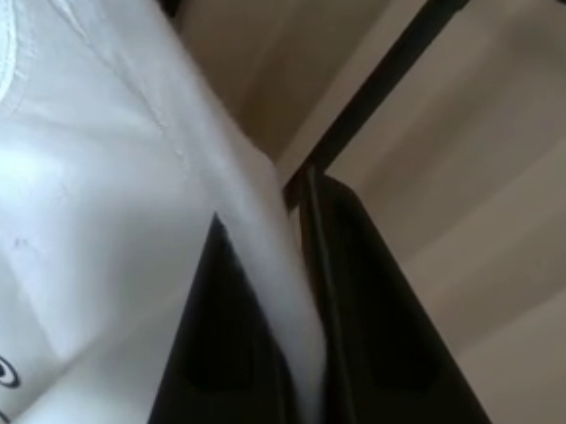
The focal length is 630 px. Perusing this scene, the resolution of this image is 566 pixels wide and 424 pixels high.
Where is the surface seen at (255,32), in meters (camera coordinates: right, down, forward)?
(-0.038, -0.245, 0.861)

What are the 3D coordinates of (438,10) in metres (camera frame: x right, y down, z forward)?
(0.111, -0.144, 0.459)

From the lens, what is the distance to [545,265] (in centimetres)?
80.6

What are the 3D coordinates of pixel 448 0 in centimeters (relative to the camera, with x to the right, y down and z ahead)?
(11.7, -14.9, 45.5)

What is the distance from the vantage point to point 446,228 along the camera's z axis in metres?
0.856

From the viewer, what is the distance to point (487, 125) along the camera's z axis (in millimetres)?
755

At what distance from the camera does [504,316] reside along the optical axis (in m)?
0.885

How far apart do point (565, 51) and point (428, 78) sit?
0.158 metres

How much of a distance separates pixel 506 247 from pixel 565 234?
75 millimetres

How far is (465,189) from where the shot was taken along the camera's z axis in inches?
32.07

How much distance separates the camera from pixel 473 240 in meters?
0.840

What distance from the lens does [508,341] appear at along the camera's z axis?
91.1 cm

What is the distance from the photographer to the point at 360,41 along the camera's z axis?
790 mm

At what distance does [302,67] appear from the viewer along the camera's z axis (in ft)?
2.810
